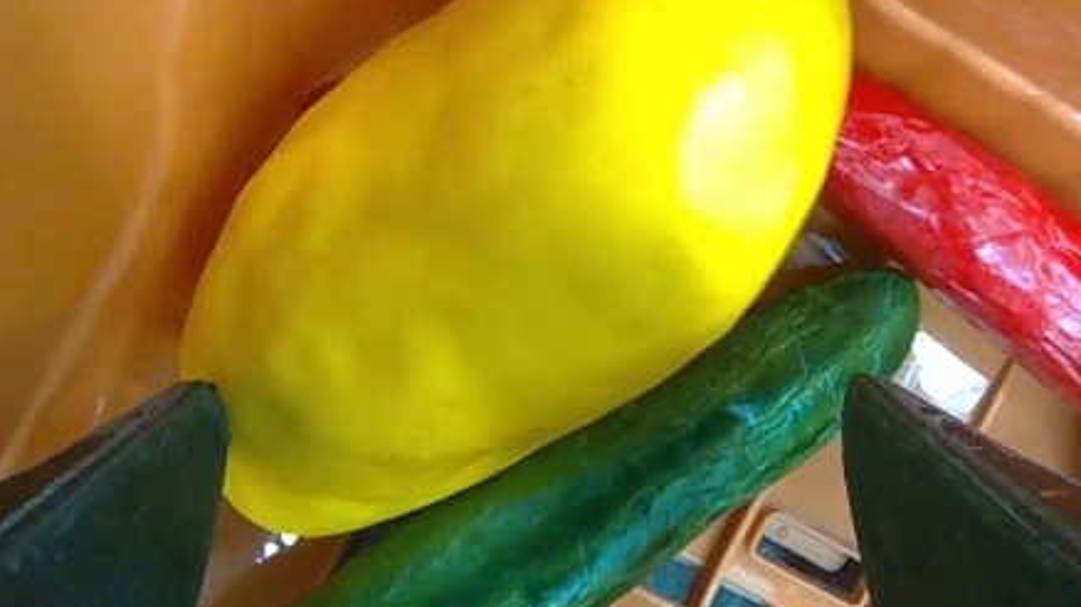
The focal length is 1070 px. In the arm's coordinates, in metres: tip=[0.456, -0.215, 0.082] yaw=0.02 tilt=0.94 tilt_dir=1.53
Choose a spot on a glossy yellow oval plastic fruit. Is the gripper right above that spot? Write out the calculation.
Glossy yellow oval plastic fruit: at (509, 230)
Going straight down, the gripper lands at: (530, 405)
Offset right in the image ≈ -0.004 m
Offset up in the image ≈ 0.022 m
Image right, in the arm's axes = (cos(yaw), sin(yaw)) = (cos(0.02), sin(0.02)) = (1.000, 0.020)
Image up, in the arm's axes = (-sin(yaw), cos(yaw)) = (-0.020, 1.000)
Move = offset right × image right + offset up × image up = -0.004 × (1.000, 0.020) + 0.022 × (-0.020, 1.000) = (-0.004, 0.022) m
Target = tip + move = (0.456, -0.215) + (-0.004, 0.022) = (0.452, -0.193) m
Length of the move = √((-0.004)² + 0.022²) = 0.022 m
Lined up (within 0.02 m)? 0.022 ≥ 0.02, so no
